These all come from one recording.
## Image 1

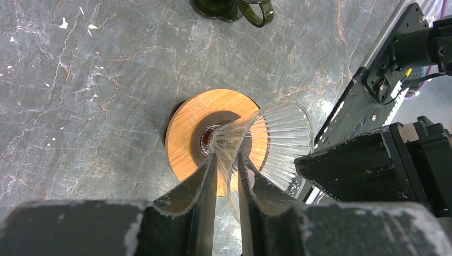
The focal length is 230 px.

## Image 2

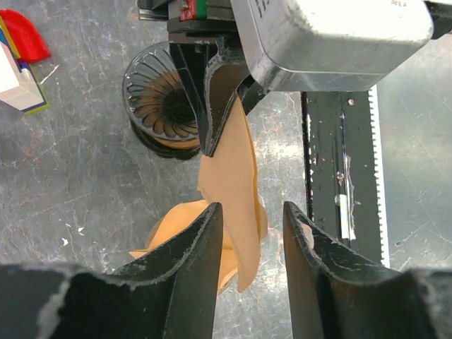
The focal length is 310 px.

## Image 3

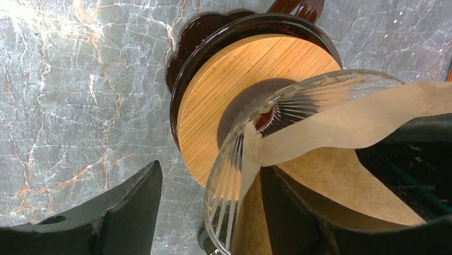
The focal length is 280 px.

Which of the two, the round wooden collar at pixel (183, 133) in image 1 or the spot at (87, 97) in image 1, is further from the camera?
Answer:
spot at (87, 97) in image 1
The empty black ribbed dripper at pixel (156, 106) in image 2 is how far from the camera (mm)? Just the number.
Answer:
363
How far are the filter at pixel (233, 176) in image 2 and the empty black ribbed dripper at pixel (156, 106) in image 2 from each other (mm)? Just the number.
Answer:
216
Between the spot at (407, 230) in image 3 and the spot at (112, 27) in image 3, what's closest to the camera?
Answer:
spot at (407, 230) in image 3
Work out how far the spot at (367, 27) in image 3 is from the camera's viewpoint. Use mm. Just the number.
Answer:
252
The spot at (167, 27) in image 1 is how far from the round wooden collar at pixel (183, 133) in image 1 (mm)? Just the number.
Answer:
150
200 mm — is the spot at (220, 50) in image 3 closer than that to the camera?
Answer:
yep
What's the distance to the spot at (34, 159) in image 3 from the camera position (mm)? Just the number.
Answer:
223
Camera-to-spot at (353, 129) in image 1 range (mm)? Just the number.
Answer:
412
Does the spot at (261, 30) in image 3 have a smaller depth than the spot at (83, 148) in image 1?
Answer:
yep
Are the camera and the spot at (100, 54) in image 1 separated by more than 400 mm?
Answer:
nope
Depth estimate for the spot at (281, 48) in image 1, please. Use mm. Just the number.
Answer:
338
